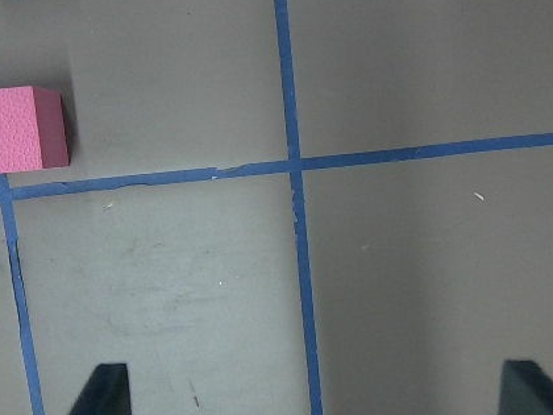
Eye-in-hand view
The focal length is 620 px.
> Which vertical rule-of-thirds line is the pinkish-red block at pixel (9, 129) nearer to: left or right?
Left
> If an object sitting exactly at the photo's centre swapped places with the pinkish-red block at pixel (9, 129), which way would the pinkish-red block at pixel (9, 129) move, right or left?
Right
